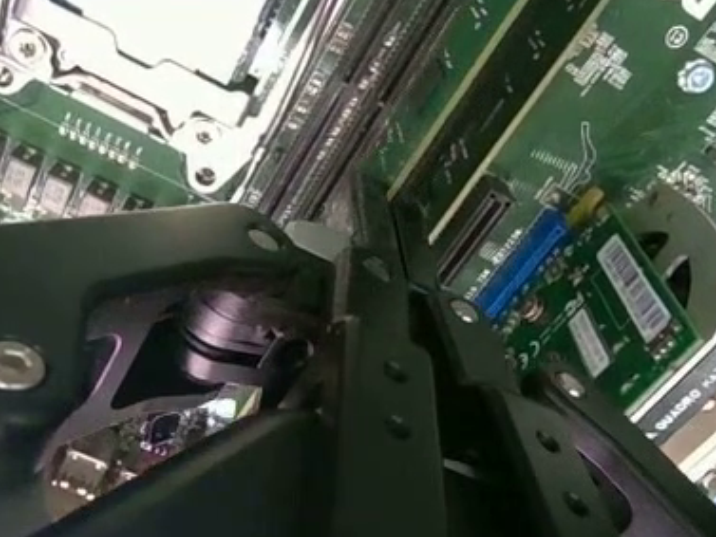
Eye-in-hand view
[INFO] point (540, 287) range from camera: 20 cm
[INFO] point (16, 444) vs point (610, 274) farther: point (610, 274)
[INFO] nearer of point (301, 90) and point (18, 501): point (18, 501)
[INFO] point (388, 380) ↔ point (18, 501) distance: 4 cm
